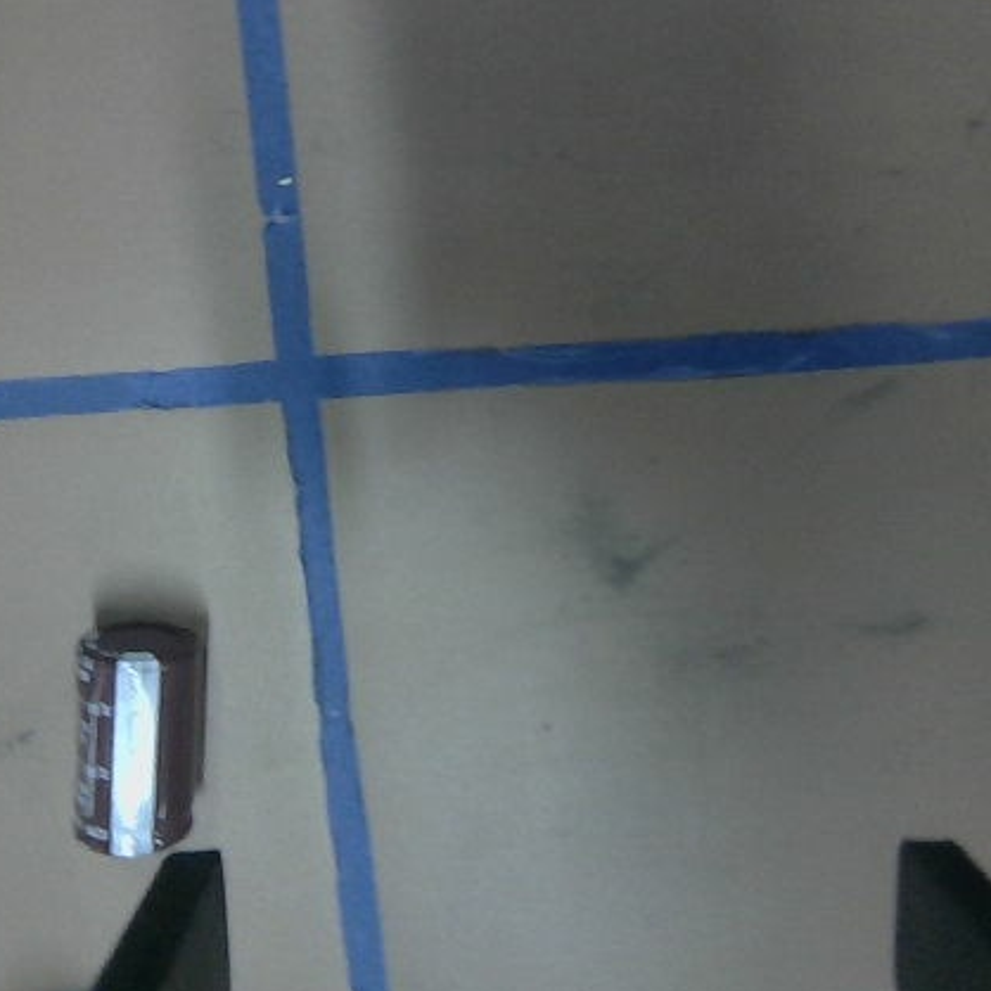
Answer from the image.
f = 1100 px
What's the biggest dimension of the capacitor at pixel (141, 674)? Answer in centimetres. close to 5.7 centimeters
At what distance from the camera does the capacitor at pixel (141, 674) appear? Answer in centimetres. The capacitor at pixel (141, 674) sits about 26.3 centimeters away.
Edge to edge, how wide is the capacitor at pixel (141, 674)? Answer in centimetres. 3.0 centimeters, roughly.
